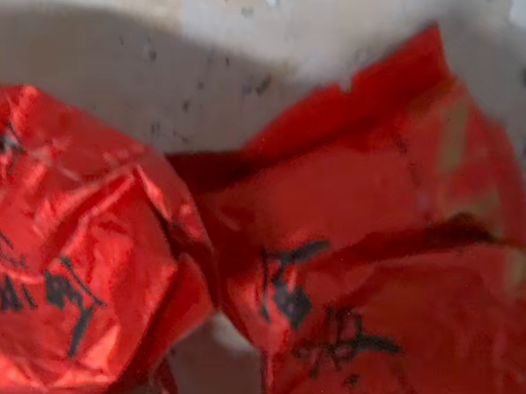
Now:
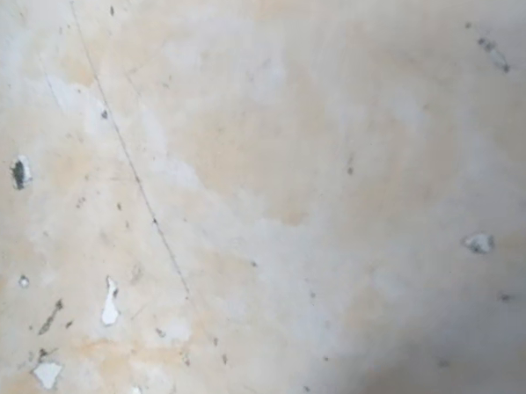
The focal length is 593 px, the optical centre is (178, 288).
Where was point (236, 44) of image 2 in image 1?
out of view
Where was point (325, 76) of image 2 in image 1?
out of view
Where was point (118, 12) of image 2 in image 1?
out of view
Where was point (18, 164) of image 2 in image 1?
out of view
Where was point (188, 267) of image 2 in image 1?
out of view
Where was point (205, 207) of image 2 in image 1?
out of view
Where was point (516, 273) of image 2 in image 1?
out of view
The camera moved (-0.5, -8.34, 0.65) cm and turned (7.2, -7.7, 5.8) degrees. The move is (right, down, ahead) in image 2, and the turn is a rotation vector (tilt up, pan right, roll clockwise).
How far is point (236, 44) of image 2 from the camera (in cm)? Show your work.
Same point in image 1: out of view, so can't triangulate
Depth by eye ≈ 12.0 cm
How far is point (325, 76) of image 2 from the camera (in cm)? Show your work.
Same point in image 1: out of view, so can't triangulate
Depth by eye ≈ 11.4 cm
